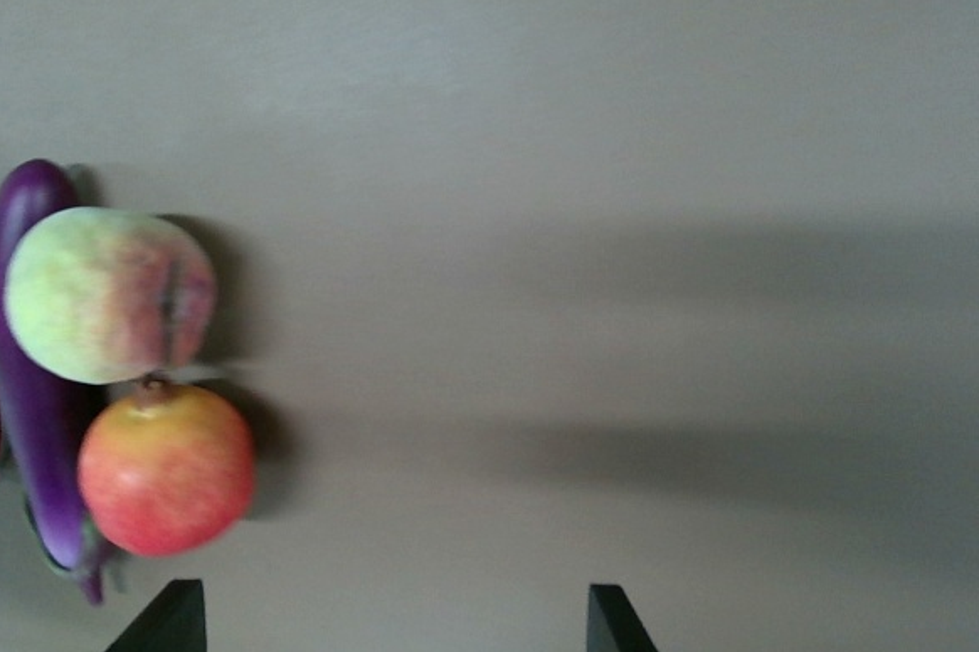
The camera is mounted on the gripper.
- For 'the gripper does not have the eggplant on its ___ side' to be inaccurate in the camera view, which word goes in the blank, left or right?
A: left
B: right
- A
- If the eggplant were moved farther out on its current side of the gripper, which way would it go in the image, left or right?
A: right
B: left
- B
